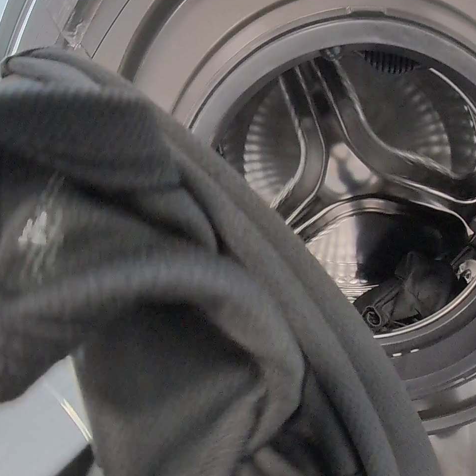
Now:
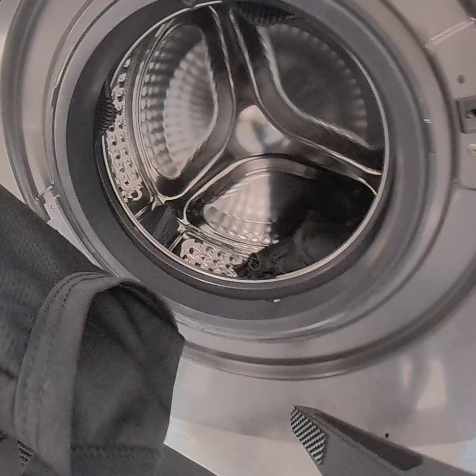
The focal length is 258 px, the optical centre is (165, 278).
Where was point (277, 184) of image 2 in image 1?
[368, 223]
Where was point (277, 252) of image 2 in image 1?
[384, 296]
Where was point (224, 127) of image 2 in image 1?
[313, 172]
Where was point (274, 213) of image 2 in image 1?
[365, 252]
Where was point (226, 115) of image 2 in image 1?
[314, 160]
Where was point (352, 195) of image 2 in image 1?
[441, 226]
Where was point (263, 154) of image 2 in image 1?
[354, 196]
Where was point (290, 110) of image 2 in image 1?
[381, 150]
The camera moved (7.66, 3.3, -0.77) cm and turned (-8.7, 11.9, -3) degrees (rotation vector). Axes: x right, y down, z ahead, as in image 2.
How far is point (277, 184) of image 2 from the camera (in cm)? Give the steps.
Same point in image 1: (368, 223)
Lens distortion: too large to triangulate
Depth ≈ 43.3 cm
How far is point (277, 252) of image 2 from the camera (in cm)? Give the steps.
Same point in image 1: (384, 296)
Lens distortion: too large to triangulate
Depth ≈ 39.3 cm
